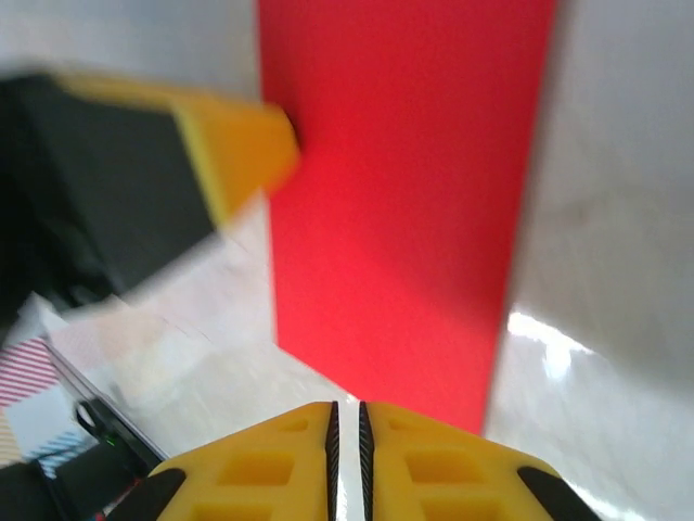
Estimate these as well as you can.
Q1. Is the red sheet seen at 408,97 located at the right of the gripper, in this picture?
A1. Yes

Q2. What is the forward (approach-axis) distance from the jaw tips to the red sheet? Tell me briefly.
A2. 48 mm in the pointing direction.

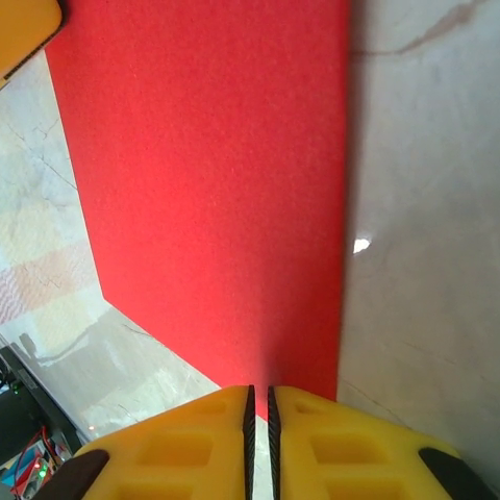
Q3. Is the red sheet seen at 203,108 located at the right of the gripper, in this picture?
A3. No

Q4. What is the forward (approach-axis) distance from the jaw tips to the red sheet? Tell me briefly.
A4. 8 mm in the pointing direction.

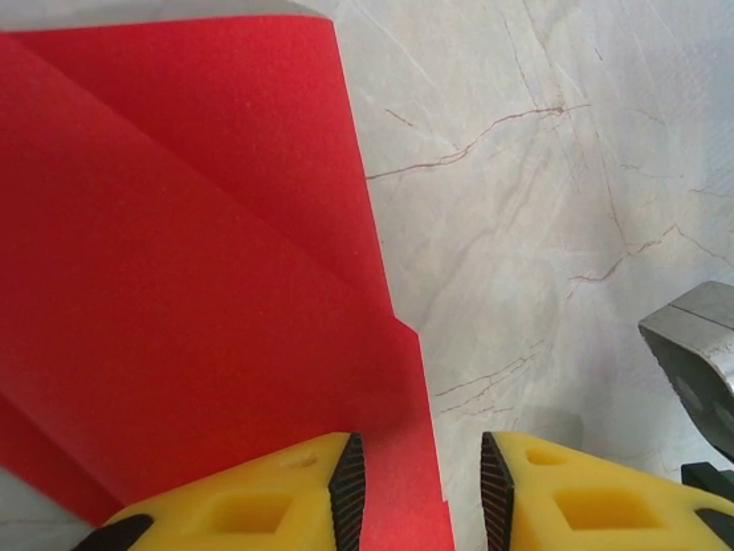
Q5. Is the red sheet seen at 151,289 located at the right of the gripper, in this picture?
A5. No

